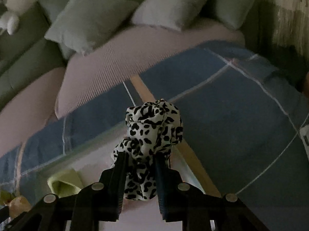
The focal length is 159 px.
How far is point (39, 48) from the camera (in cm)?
78.1
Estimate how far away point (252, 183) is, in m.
0.167
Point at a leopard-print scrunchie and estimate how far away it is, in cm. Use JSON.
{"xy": [151, 134], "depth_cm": 11.5}
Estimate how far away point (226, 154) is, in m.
0.207
